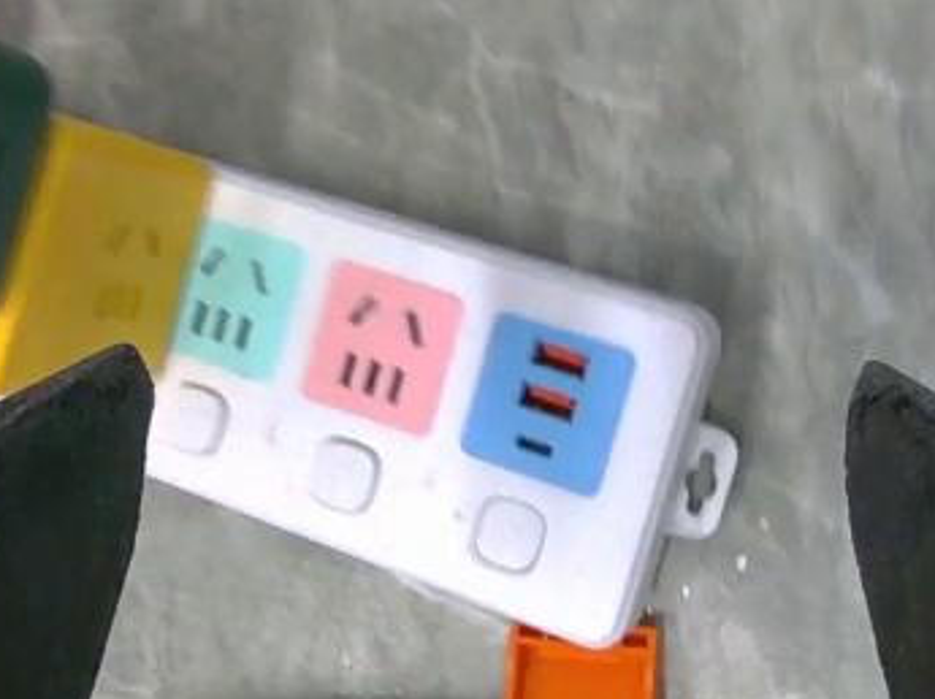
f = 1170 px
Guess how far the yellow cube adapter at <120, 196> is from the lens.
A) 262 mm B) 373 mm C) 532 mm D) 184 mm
A
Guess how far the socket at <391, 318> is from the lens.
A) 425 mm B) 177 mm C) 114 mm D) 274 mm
D
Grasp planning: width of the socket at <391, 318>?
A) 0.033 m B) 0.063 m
A
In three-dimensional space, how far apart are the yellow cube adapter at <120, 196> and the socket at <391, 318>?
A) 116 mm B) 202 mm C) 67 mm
C
